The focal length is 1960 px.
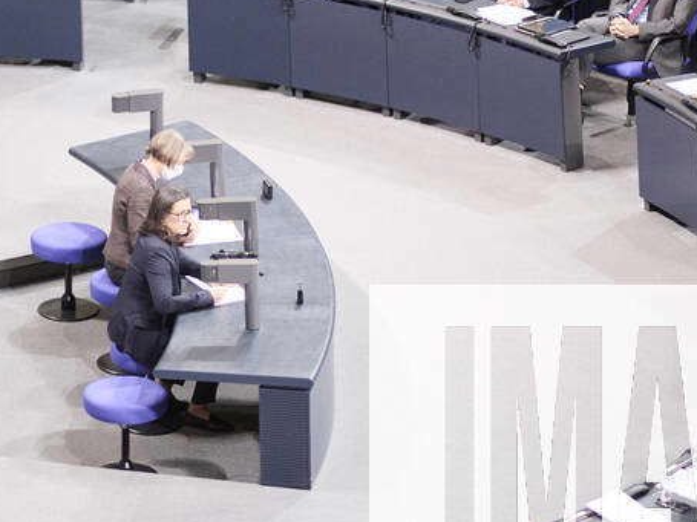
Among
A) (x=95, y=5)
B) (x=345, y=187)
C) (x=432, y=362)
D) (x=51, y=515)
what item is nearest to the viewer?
(x=51, y=515)

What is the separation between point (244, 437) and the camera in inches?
378

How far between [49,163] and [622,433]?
4.36 metres

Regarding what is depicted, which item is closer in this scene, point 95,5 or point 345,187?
point 345,187

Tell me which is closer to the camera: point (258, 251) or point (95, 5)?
point (258, 251)

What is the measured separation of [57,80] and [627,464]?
19.2 ft

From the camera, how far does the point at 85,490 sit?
8.51 meters

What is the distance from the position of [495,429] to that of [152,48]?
578 centimetres

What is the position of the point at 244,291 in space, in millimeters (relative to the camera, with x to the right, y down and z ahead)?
(-485, 143, 9113)

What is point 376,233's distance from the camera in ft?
37.4

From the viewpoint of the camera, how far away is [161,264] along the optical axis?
888 cm

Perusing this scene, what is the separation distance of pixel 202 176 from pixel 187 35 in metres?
3.69

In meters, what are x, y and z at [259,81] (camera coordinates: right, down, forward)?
(-0.61, -1.24, 13.55)

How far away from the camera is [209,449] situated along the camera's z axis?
31.1 feet

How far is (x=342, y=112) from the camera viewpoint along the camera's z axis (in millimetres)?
13260

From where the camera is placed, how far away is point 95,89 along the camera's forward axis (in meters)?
13.3

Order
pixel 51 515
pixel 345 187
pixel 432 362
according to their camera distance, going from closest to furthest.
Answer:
pixel 51 515
pixel 432 362
pixel 345 187

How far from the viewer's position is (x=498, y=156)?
12529 millimetres

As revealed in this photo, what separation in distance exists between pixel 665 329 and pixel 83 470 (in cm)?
333

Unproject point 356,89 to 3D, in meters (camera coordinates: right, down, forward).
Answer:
(0.05, -1.15, 13.21)

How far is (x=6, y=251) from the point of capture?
10.9 meters

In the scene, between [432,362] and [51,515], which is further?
[432,362]

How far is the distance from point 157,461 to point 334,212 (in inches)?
109
